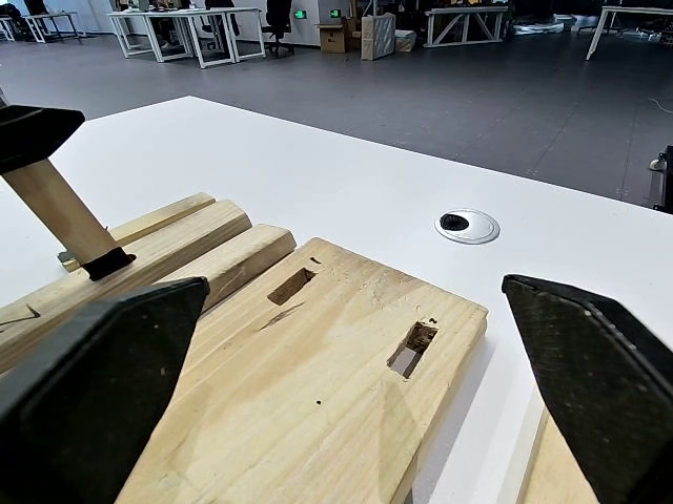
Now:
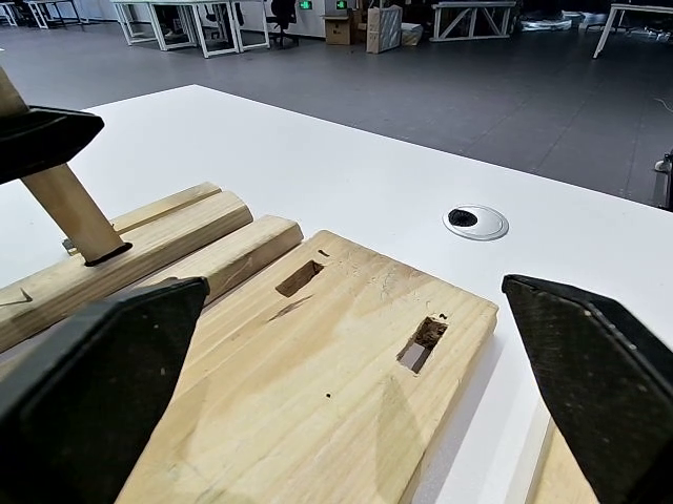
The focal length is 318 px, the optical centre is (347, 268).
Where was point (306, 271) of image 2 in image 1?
[298, 279]
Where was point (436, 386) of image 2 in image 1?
[426, 391]
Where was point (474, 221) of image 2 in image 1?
[466, 225]
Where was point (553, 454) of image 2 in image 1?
[542, 456]
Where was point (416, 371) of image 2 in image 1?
[407, 375]
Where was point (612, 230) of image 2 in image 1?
[602, 231]
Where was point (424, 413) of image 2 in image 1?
[413, 417]
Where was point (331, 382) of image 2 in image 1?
[322, 389]
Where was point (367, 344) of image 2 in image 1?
[357, 350]
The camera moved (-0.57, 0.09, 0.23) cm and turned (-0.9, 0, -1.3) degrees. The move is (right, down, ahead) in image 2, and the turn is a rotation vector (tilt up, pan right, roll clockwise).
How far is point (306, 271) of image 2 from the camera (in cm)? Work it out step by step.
Same point in image 1: (298, 279)
Lens distortion: small
With the camera's turn undone = (298, 279) rotated by (0.9, 0, 1.3) degrees = (298, 273)
Shift in x = 298 - 306 = -8 px, too small to triangulate
Estimated depth ≈ 21.4 cm
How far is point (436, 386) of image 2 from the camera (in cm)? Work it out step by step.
Same point in image 1: (426, 391)
Lens distortion: small
With the camera's turn undone = (426, 391) rotated by (0.9, 0, 1.3) degrees = (423, 387)
Shift in x = 423 - 436 = -13 px
Pixels from centre = 423 - 347 = 76 px
Depth = (focal length × move right - pixels from centre × move ahead) / shift = (318 × (-0.57) - 76 × 0.23) / (-13) = (-181.26 - 17.48) / (-13) = -198.74 / (-13) = 15.3 cm
